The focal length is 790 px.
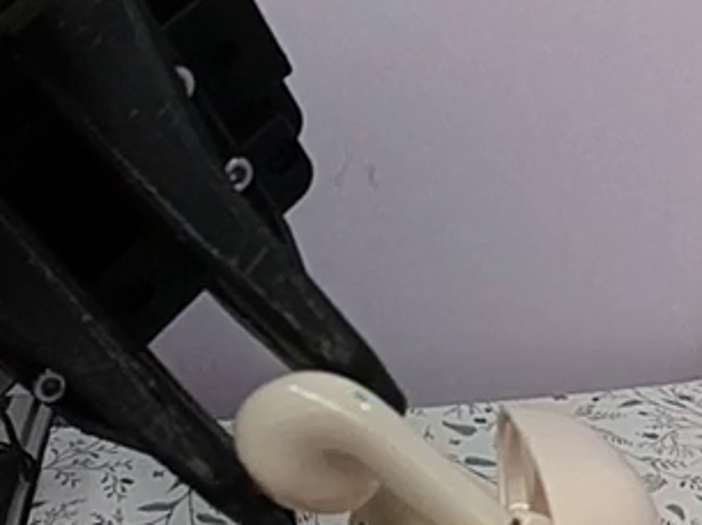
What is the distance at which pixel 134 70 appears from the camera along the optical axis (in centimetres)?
9.9

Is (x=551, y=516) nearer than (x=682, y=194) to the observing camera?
Yes

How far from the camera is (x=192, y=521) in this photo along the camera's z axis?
1.648 feet

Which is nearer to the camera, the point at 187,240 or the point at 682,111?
the point at 187,240

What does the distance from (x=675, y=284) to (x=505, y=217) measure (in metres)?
0.227

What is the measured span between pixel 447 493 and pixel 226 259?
0.114 feet

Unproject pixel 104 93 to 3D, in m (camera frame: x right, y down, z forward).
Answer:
(-0.033, -0.022, 0.099)

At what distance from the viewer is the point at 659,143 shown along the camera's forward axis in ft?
2.500

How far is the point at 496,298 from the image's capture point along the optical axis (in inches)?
29.91

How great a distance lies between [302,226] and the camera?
701 millimetres

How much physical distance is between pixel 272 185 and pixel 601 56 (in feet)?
2.131

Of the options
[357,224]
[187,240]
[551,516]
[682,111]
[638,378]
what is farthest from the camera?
[638,378]

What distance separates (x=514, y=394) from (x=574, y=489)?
2.450 feet

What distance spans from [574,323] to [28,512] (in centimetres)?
55.2

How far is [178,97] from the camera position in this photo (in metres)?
0.097

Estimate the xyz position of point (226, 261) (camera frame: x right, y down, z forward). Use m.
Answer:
(-0.014, 0.000, 0.087)

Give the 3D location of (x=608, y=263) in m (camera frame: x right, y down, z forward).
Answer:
(0.266, 0.000, 0.781)

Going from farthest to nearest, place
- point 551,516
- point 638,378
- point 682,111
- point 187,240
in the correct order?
point 638,378, point 682,111, point 187,240, point 551,516

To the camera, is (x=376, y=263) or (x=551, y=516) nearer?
(x=551, y=516)

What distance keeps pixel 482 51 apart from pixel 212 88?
1.921ft

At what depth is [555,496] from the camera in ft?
0.224

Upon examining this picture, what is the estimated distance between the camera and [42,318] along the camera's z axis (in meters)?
0.091

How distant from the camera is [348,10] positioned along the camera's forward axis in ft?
2.171
